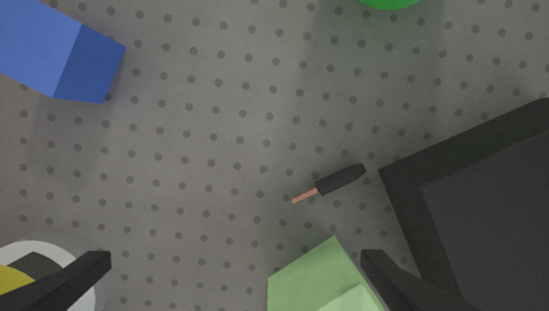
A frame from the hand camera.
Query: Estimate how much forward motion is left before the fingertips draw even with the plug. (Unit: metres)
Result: 0.054m
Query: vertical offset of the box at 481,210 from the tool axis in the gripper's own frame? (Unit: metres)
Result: 0.013m up
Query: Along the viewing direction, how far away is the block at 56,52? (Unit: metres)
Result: 0.120m
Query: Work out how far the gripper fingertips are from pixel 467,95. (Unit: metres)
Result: 0.163m
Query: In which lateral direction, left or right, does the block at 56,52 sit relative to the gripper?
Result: left
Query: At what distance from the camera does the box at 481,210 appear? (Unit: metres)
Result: 0.120m
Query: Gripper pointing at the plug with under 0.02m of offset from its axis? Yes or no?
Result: no
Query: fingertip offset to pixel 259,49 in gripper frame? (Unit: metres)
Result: 0.008m right, 0.096m up, 0.064m forward
